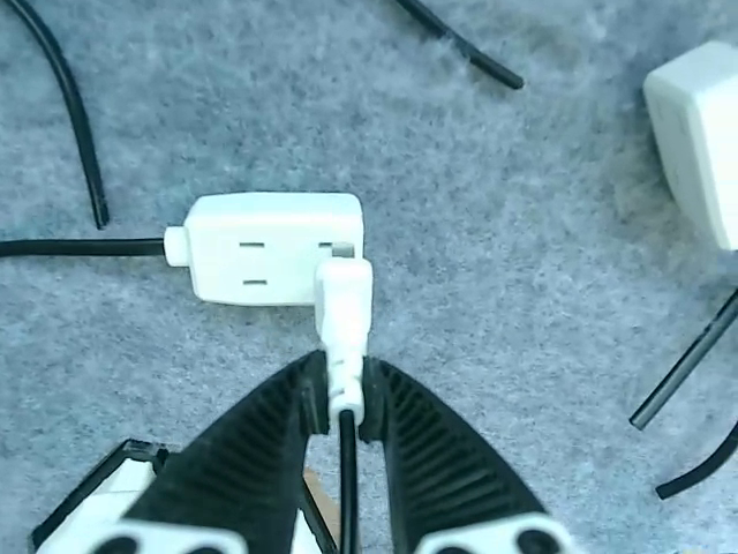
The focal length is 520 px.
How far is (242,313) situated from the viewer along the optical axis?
17.7 cm

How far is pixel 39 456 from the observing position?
203 millimetres

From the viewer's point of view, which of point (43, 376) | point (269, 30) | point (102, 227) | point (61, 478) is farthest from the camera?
point (61, 478)

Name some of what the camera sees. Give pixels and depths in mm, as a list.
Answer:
- white block [699, 149]: 126 mm
- grey carpeted desk [519, 264]: 169 mm
- white outlet socket [260, 248]: 145 mm
- white two-prong plug [343, 305]: 130 mm

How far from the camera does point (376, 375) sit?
12.3 centimetres

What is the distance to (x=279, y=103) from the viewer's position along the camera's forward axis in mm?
145

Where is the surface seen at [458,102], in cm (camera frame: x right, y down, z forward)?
(2.1, -4.9, 14.5)

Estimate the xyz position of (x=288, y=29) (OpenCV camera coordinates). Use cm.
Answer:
(-2.4, -6.5, 13.6)

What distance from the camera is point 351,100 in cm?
14.5

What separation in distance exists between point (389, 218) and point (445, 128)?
3.1 cm

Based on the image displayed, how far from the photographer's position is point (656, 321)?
18.0 centimetres

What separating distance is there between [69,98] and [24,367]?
3.96 inches

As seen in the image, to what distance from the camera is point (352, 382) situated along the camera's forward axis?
4.79 inches

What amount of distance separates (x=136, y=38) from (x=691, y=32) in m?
0.147

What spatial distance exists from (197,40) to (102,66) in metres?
0.027

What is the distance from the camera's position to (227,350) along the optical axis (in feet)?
0.601

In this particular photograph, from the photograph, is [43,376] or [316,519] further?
[316,519]

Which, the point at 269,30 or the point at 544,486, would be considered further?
the point at 544,486
